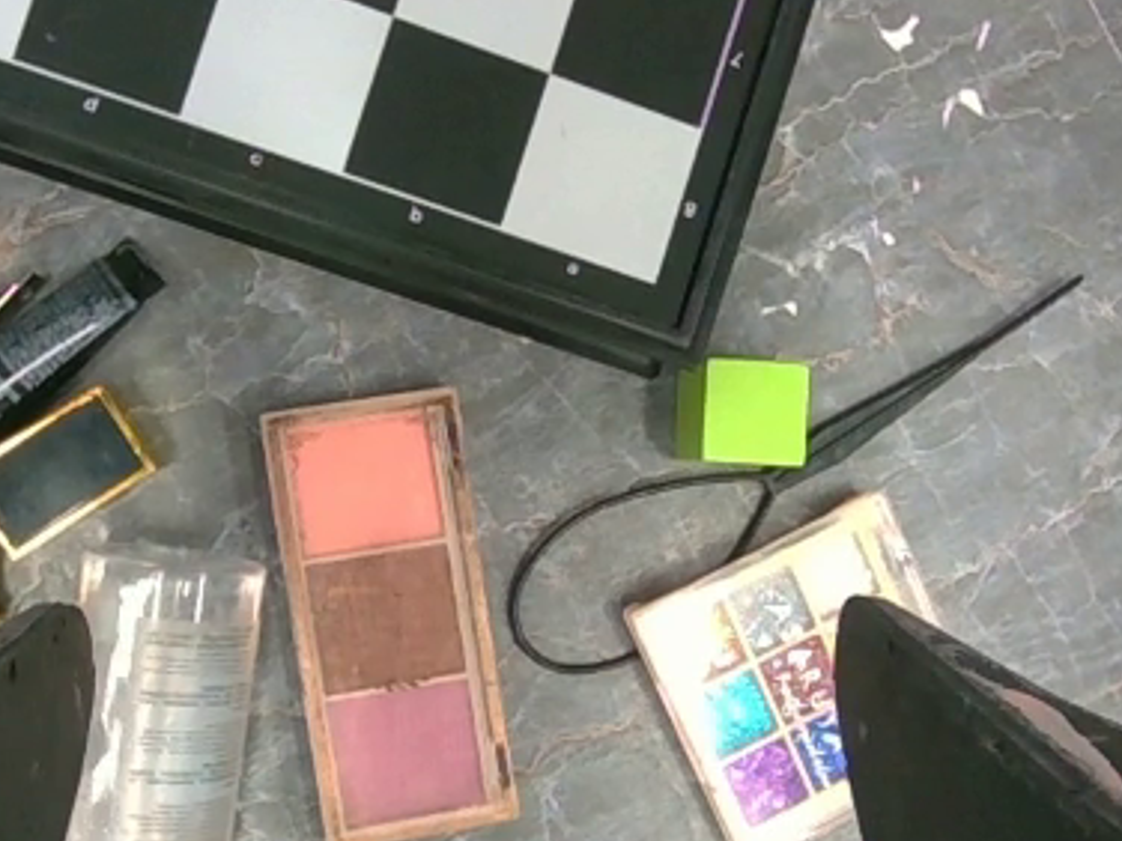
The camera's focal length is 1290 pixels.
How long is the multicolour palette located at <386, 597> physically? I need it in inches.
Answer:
4.1 in.
